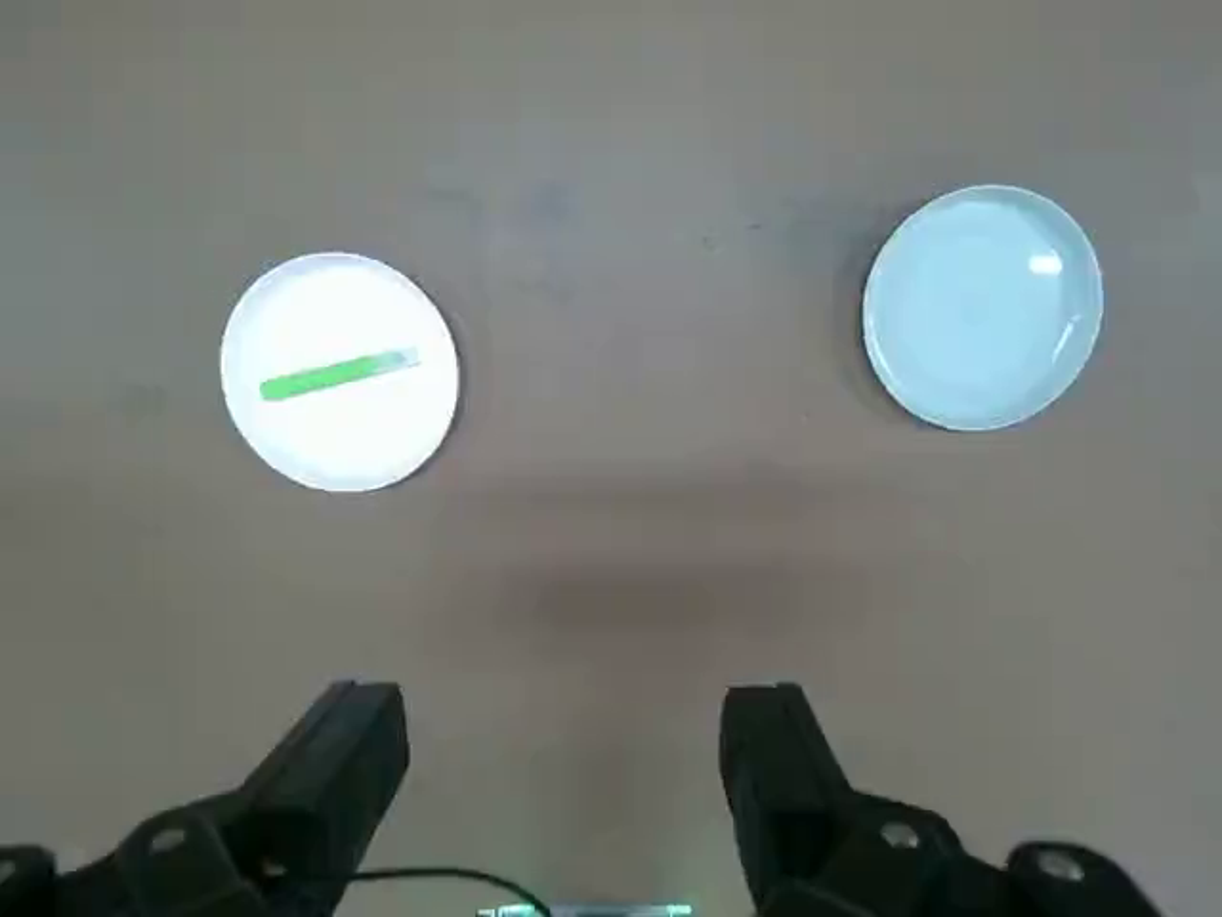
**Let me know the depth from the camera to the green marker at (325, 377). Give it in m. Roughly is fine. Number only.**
0.59

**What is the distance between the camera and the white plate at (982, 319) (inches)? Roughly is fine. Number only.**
23

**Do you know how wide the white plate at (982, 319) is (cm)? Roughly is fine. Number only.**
19

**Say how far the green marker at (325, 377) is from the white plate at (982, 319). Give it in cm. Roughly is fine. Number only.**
52

